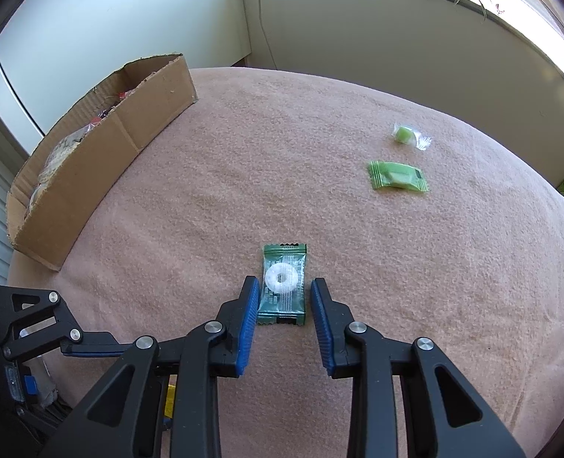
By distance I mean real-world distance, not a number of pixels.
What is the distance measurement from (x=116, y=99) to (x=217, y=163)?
0.258m

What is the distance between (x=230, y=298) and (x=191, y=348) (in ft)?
0.192

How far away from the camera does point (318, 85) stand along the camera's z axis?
0.215 meters

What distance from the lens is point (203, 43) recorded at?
1.320 feet

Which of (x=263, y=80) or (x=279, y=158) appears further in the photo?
(x=263, y=80)

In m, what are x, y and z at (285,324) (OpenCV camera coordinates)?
(0.002, 0.051, 0.115)

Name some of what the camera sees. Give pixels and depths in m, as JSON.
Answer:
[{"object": "light green wrapped candy", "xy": [398, 176], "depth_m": 0.147}, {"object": "dark green mint packet", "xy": [283, 285], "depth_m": 0.120}, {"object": "cardboard box", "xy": [107, 140], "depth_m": 0.144}]

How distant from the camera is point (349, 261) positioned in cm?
12.9

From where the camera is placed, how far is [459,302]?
4.20 inches

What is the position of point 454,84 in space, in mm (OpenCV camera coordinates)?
(440, -367, 365)

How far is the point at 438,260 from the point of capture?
12.2 centimetres

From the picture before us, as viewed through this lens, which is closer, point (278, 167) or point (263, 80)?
point (278, 167)

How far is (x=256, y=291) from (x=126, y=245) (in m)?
0.107

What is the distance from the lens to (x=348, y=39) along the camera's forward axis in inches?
16.25

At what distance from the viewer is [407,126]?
0.179 meters

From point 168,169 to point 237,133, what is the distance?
68 millimetres

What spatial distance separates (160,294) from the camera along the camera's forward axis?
0.124 meters
